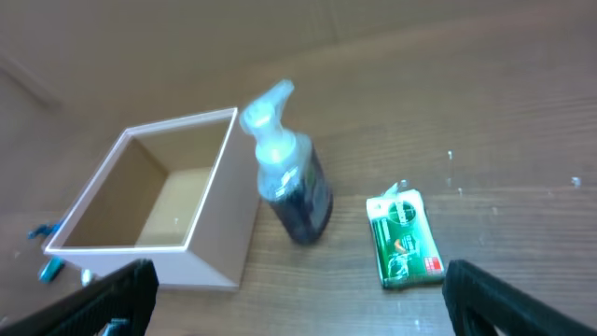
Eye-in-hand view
Which way, and how far, should the hand shift sideways to be centered on the bottle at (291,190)? I need it in meters.
0.005 meters left

If the hand keeps moving straight where it points, how far until the fingertips are level with the bottle? I need it in meters.
about 0.173 meters

